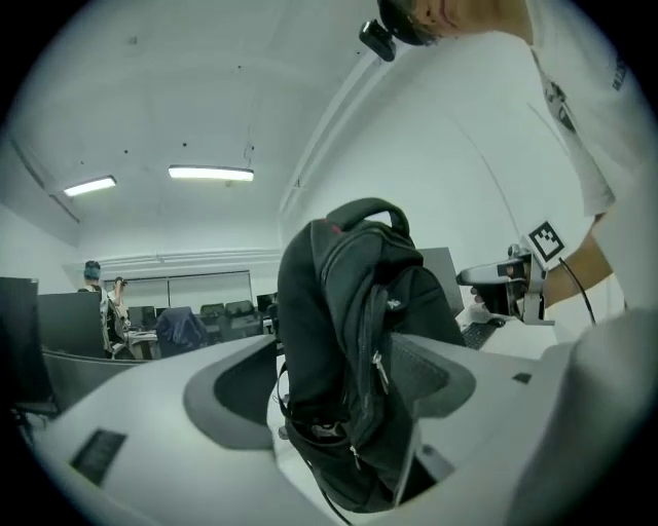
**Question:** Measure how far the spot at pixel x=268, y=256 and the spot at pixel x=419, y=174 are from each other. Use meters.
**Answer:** ~2.67 m

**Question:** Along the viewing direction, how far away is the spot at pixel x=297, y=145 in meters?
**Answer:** ~2.02 m

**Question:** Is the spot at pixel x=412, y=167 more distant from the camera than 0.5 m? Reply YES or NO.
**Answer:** YES

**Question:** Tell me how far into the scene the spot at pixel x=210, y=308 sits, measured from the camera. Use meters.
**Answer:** ~1.64 m

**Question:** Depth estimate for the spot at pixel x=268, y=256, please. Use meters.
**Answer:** ~2.83 m

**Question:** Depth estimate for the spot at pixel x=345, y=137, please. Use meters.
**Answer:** ~1.72 m

